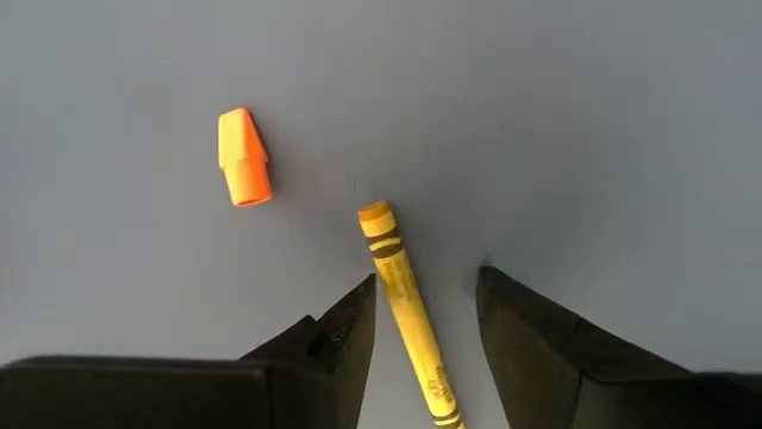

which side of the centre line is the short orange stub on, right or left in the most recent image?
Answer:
left
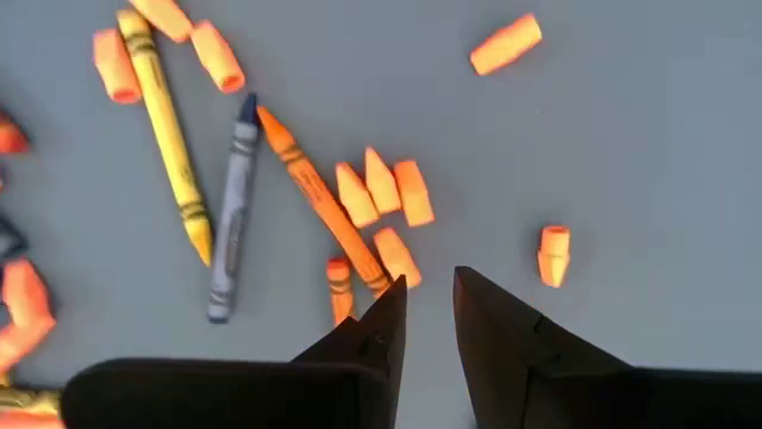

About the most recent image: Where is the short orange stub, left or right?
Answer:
right
